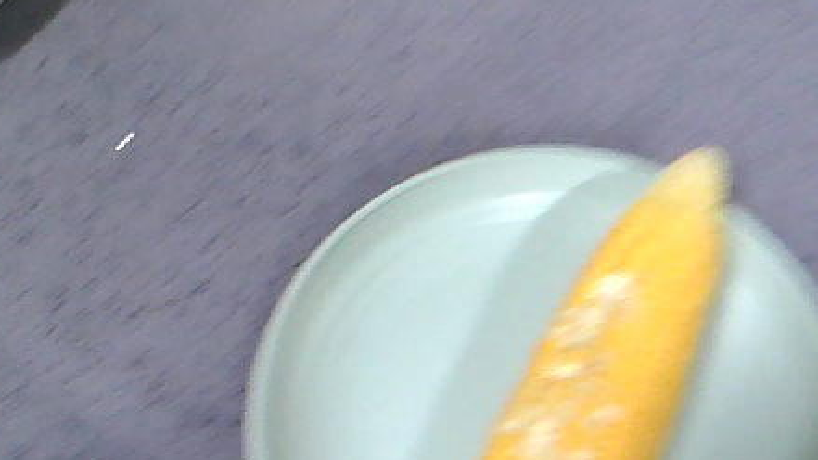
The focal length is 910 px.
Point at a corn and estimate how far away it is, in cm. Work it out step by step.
Pixel: (577, 444)
Opposite edges: (543, 341), (681, 396)
Span in pixels = √((681 - 543)² + (396 - 341)²) = 149 px
Real span ≈ 4.5 cm
Depth = focal length · real span / span in pixels = 910 · 4.5 / 149 = 27.5 cm
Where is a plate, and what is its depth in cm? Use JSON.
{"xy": [403, 329], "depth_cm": 32.7}
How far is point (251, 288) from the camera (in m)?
0.339
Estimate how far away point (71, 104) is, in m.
0.374
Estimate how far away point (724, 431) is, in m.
0.313
